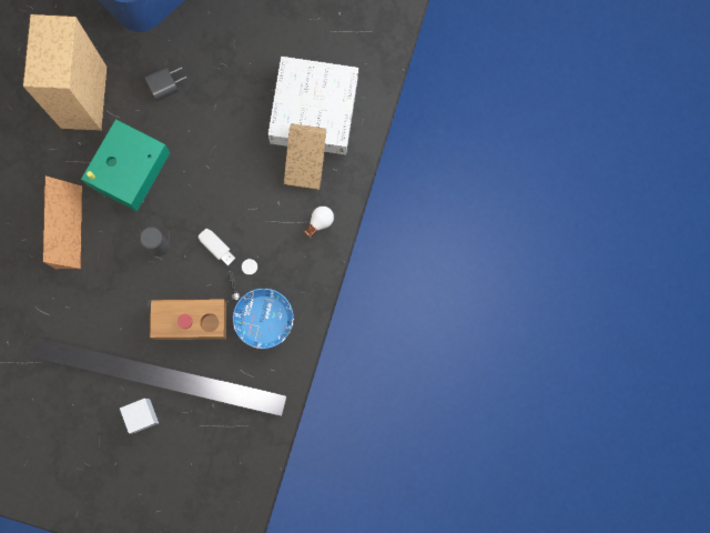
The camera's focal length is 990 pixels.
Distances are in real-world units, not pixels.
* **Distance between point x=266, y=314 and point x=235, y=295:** 4.2 cm
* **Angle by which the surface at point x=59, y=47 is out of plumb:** 90°
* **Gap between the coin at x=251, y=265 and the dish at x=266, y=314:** 2.4 cm
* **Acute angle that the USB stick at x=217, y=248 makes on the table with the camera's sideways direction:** 45°
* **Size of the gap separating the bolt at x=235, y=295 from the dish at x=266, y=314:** 0.6 cm
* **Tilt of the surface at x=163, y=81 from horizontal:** 1°
